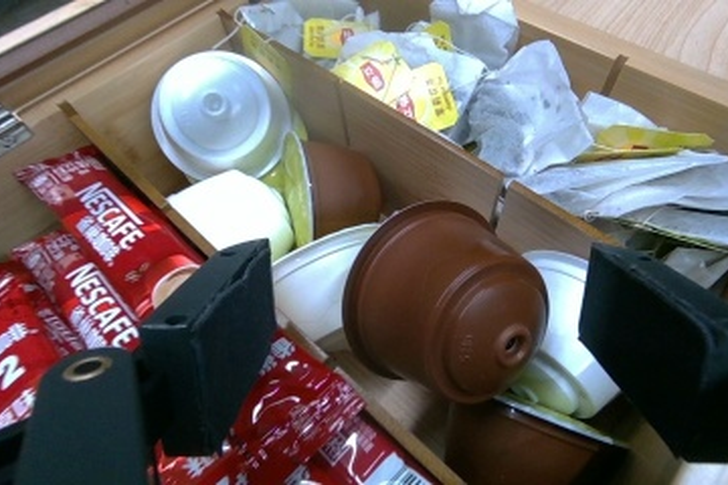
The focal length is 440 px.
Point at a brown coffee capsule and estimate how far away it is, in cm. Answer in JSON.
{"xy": [445, 302], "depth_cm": 9.4}
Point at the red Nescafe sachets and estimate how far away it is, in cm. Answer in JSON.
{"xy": [92, 253], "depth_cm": 12.4}
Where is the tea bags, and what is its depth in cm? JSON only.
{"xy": [605, 182], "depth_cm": 12.5}
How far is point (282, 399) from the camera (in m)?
0.09
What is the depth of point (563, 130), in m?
0.14
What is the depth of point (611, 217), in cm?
12.2
